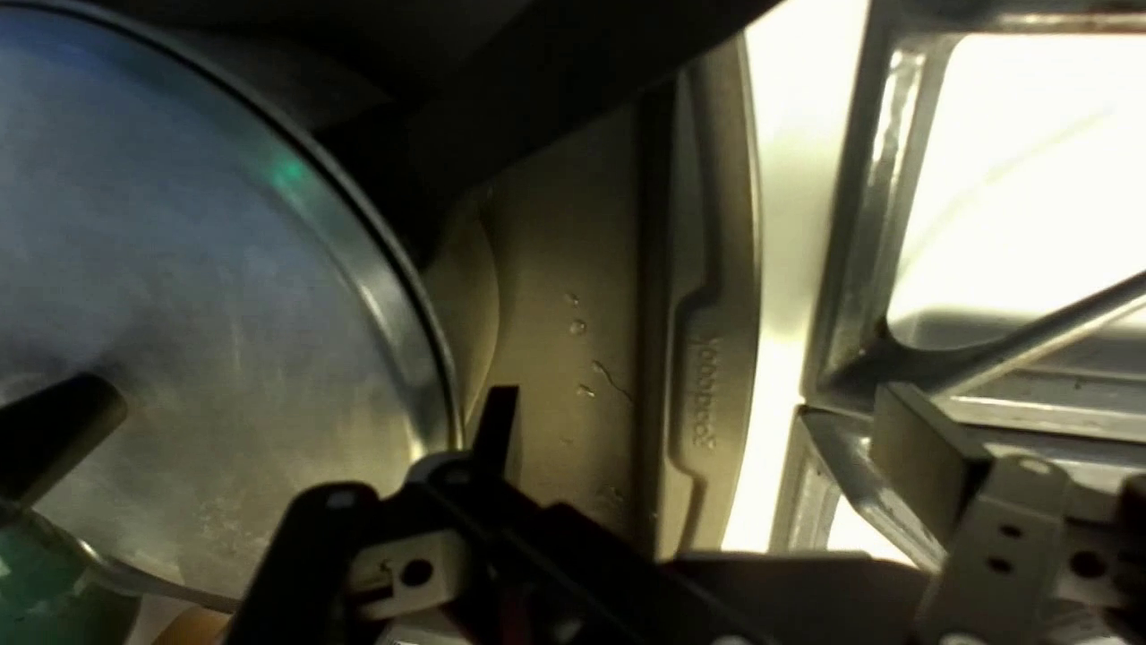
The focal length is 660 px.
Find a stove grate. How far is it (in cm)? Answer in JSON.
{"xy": [860, 269], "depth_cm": 18.4}
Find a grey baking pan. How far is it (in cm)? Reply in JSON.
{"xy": [573, 359], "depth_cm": 21.3}
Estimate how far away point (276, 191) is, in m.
0.115
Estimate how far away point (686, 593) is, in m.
0.077
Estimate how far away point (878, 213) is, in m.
0.175
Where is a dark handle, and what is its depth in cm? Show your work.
Position in the image: (63, 430)
Edges: (18, 401), (75, 465)
Size in the image = sqrt((75 - 18)^2 + (465 - 401)^2) = 86 px
Physical size: about 1.7 cm
Distance from the camera = focal length * physical size / size in the image = 660 * 1.7 / 86 = 13.0 cm
